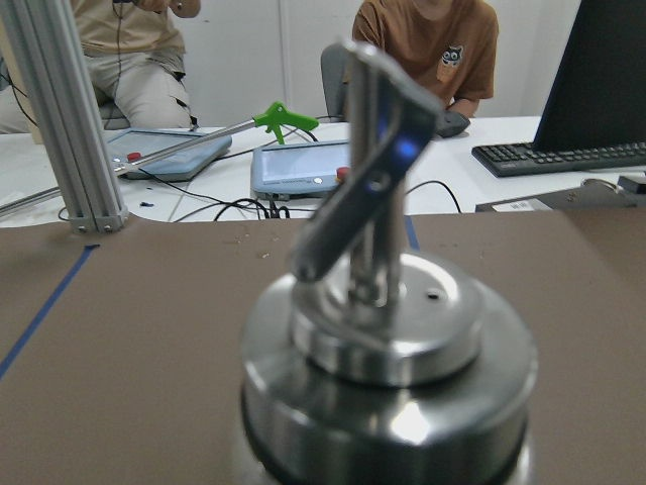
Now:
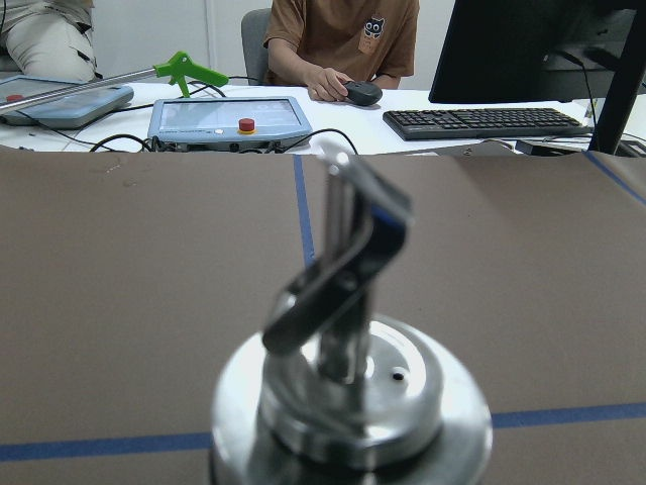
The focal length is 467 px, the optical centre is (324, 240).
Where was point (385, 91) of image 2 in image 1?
[471, 121]
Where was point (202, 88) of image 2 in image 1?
[293, 130]
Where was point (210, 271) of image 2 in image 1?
hidden
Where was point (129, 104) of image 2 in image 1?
[228, 151]
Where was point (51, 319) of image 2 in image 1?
[227, 400]
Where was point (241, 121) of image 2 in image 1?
[339, 170]
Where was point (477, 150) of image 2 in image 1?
[582, 195]
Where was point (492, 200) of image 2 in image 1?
[611, 262]
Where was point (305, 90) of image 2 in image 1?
hidden
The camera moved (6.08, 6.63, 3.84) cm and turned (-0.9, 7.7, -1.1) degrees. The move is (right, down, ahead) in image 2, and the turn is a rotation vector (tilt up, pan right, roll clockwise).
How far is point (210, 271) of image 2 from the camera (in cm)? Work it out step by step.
Match in image 1: hidden, so can't triangulate
Estimated depth ≈ 38.6 cm
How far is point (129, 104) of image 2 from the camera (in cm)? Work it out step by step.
Match in image 1: (228, 151)
Lens distortion: small
Without the rotation = (228, 151) rotated by (0.9, -7.7, 1.1) degrees = (162, 137)
Shift in x = 162 - 129 = 33 px
Pixels from centre = 162 - 324 = -162 px
Depth = (focal length · move right - pixels from centre · move ahead) / shift = (467 · 6.08 - (-162) · 3.84) / 33 = (2839.36 - (-622.08)) / 33 = 3461.44 / 33 = 104.9 cm
